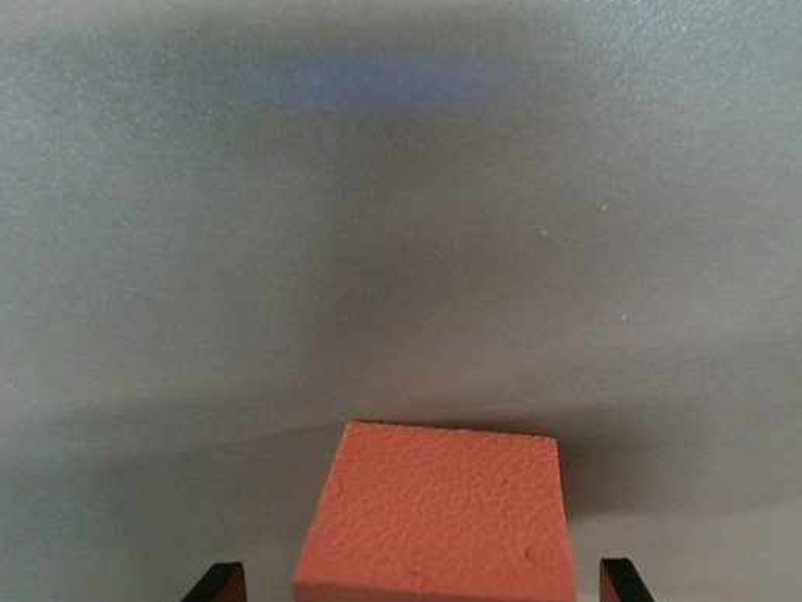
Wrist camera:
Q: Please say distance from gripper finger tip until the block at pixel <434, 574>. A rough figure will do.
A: 4 cm
